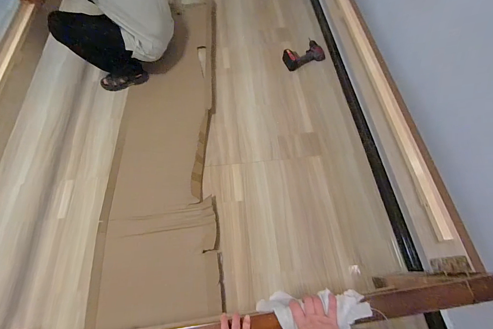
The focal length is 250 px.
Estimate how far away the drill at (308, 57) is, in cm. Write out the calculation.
Edges: (283, 62), (322, 48)
Physical size: about 26.1 cm
Size in pixels = sqrt((322 - 283)^2 + (62 - 48)^2) = 41 px
Distance from the camera = focal length * physical size / size in pixels = 250 * 26.1 / 41 = 159.1 cm
